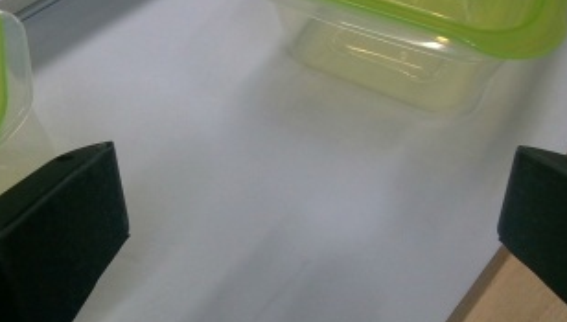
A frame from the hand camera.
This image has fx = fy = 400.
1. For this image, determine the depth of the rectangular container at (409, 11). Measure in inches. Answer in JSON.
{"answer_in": 5.2}
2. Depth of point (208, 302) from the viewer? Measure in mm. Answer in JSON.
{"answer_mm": 132}
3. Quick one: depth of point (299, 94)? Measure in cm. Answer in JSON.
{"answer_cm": 17.8}
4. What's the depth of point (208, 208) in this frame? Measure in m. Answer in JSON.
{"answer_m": 0.151}
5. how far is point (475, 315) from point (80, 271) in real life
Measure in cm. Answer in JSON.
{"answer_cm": 12.7}
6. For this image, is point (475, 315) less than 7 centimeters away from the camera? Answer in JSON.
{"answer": false}
